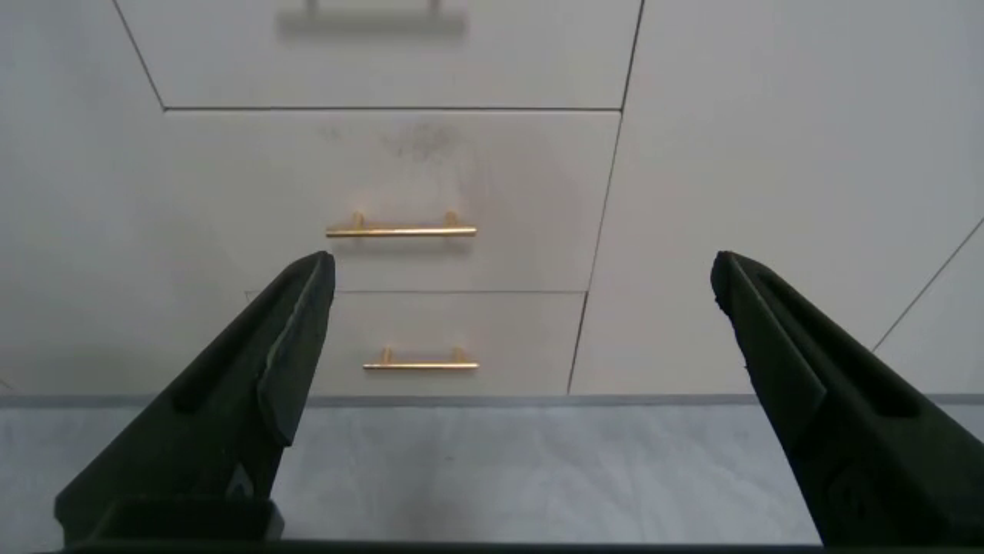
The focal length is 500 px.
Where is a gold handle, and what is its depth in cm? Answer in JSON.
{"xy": [458, 363], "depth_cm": 68.0}
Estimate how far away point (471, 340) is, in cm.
66.4
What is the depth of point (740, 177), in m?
0.493
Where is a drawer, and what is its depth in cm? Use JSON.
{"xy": [237, 53], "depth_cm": 39.7}
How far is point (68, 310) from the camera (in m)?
0.607
